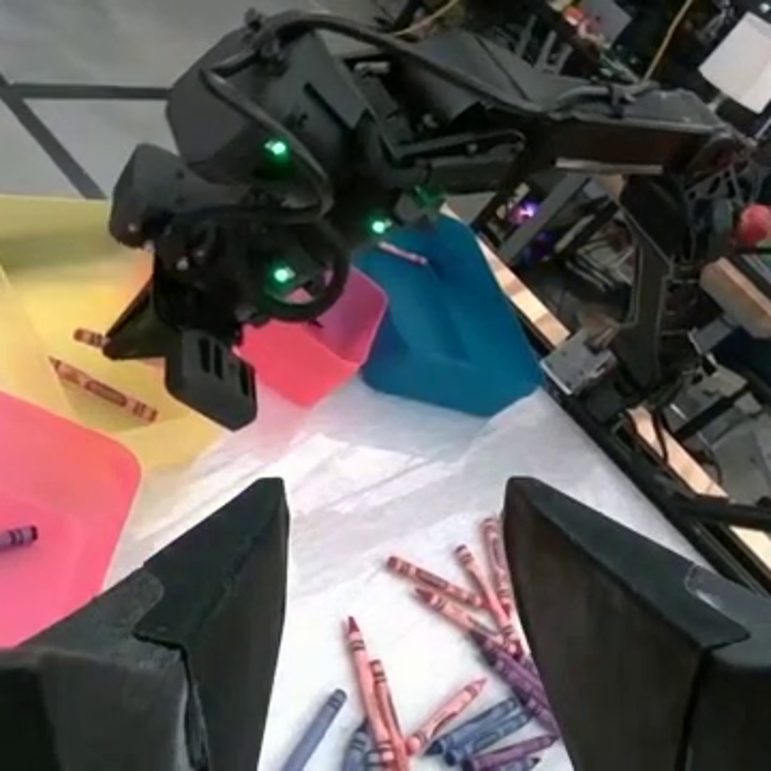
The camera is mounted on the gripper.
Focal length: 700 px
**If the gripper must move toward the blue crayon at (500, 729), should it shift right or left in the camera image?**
right

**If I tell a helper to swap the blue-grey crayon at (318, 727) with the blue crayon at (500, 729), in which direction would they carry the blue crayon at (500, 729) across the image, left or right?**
left

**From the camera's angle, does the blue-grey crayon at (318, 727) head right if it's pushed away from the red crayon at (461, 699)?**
no

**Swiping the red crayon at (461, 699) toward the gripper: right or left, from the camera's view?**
left

